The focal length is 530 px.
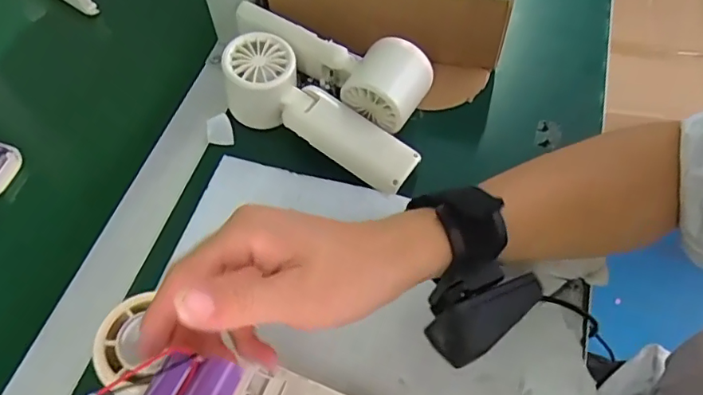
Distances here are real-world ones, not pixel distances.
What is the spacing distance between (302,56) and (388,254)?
0.224 metres

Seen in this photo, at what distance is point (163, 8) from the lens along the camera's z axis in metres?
0.720

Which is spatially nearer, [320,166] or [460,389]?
[460,389]

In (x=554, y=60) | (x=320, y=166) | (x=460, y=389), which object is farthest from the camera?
(x=554, y=60)

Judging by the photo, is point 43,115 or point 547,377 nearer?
point 547,377

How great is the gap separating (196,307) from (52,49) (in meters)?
0.693

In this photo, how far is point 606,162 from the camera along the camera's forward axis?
335 millimetres

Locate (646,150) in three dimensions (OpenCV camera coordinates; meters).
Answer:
(0.187, -0.030, 0.337)

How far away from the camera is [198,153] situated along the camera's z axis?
0.421m

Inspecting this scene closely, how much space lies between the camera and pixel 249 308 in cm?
21.9

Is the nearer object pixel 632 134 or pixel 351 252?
pixel 351 252

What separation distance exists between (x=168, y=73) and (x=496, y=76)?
1.730 ft

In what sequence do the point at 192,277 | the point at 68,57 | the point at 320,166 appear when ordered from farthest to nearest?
the point at 68,57
the point at 320,166
the point at 192,277

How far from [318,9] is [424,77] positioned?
0.347ft

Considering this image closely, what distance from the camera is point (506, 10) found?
0.392m

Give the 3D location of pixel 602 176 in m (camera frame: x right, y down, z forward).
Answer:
(0.156, -0.013, 0.331)

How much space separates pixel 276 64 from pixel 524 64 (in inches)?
8.27

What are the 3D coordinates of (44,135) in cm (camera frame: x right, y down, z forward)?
(-46.2, -9.3, 79.8)

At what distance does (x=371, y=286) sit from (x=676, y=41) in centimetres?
105.4

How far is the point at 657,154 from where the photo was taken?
33.4 centimetres

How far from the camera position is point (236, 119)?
1.415ft

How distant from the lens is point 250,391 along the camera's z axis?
0.978 feet

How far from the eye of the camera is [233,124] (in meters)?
0.430
